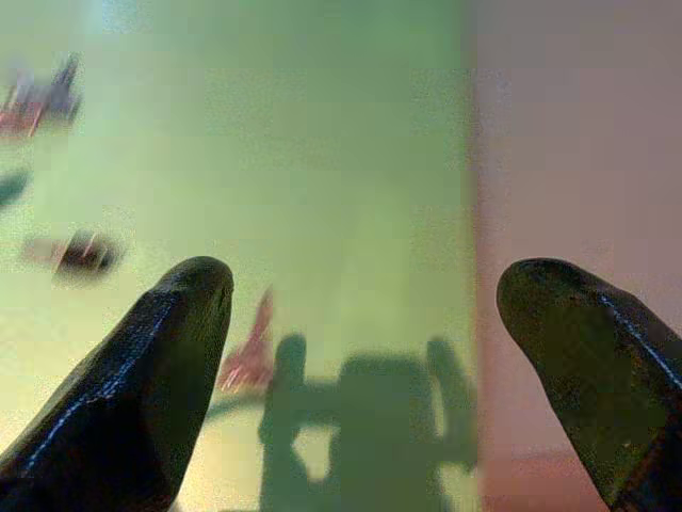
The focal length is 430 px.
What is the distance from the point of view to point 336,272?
25.8cm

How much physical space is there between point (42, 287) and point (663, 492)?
242 mm

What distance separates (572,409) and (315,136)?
0.261 metres

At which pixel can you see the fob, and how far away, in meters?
(80, 253), 0.223 meters

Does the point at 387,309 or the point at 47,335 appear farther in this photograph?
the point at 387,309

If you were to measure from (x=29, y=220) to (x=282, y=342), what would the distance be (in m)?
0.146

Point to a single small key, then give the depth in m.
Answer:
(250, 357), 0.220 m

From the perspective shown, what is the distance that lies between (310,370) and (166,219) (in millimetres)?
117

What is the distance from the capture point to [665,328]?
69 millimetres

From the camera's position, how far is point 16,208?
0.741ft

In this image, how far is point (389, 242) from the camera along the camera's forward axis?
279 millimetres

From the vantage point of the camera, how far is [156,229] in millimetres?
240

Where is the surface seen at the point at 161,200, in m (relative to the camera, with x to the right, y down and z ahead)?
(-0.104, -0.029, 0.251)

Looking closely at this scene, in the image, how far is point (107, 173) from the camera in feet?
0.820

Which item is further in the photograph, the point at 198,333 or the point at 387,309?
the point at 387,309

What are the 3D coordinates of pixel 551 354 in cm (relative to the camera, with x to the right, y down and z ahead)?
(4.2, 2.1, 8.7)

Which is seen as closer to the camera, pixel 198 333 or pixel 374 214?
pixel 198 333

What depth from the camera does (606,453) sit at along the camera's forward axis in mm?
73

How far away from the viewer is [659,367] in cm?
6.2
